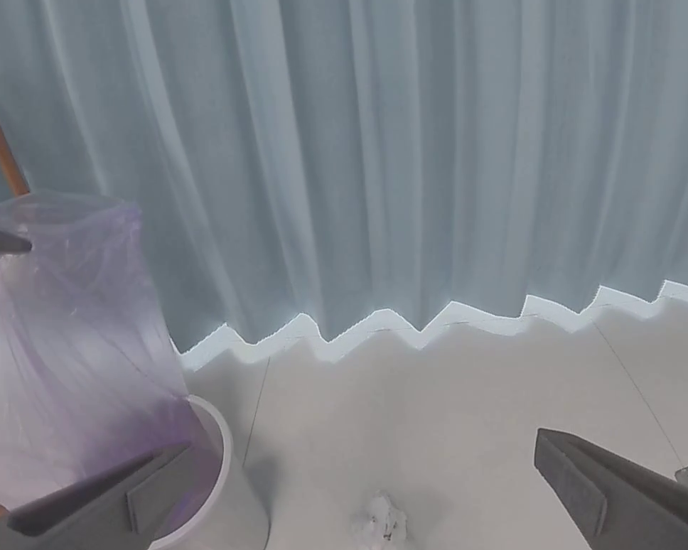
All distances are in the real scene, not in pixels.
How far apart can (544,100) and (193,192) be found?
2.061ft

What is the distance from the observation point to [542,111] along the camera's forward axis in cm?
52.9

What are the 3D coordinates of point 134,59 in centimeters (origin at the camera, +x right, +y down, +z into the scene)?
(-39.6, -39.7, 57.5)

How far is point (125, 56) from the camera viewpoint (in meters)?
0.564

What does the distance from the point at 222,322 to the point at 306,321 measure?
8.74 inches

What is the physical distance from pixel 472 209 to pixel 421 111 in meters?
0.259

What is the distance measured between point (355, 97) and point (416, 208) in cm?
22.9

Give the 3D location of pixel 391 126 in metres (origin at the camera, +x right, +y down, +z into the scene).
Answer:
(0.082, -0.260, 0.613)

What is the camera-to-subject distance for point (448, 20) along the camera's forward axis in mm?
510

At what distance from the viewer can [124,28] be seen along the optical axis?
1.773ft

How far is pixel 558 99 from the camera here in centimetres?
54.1

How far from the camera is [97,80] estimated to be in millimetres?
545

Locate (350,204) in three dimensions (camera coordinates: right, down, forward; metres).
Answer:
(0.011, -0.140, 0.722)

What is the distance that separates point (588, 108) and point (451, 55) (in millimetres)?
274

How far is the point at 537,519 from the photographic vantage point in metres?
0.467

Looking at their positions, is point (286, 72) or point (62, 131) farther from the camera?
point (62, 131)

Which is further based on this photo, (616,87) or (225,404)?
(225,404)

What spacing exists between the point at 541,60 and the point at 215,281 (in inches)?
29.95

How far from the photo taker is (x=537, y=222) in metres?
0.675

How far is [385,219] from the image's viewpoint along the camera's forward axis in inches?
29.80

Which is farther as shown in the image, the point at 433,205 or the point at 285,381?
the point at 285,381
